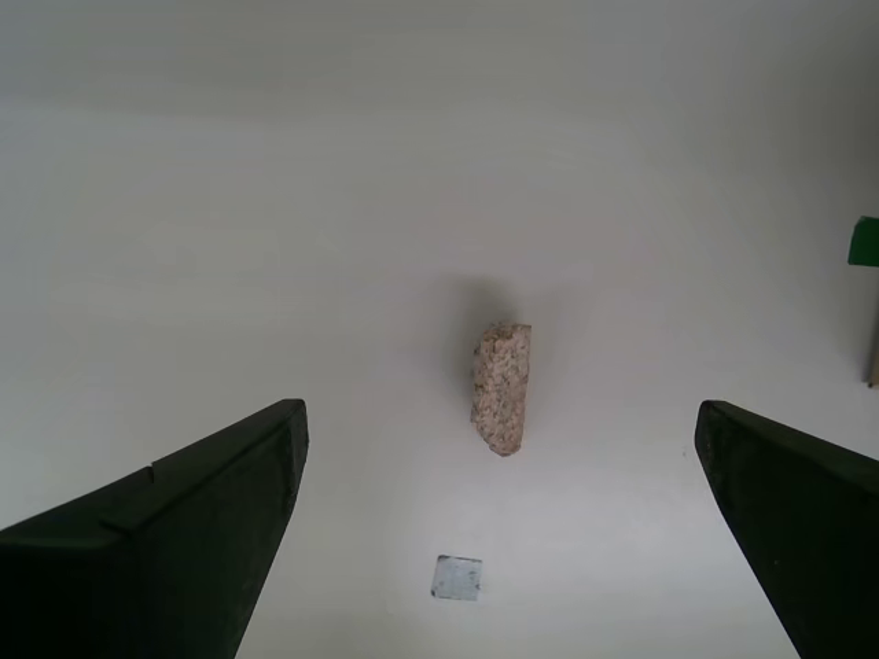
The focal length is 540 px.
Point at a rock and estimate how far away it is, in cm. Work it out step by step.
Position in the image: (504, 346)
Endpoints: (496, 452), (504, 324)
Size in the image = √((504 − 496)² + (452 − 324)²) = 128 px
Physical size ≈ 6.0 cm
Depth = focal length × physical size ÷ size in the image = 540 × 6.0 ÷ 128 = 25.3 cm
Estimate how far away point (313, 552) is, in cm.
27.9
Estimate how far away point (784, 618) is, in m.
0.083
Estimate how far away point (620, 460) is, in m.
0.284
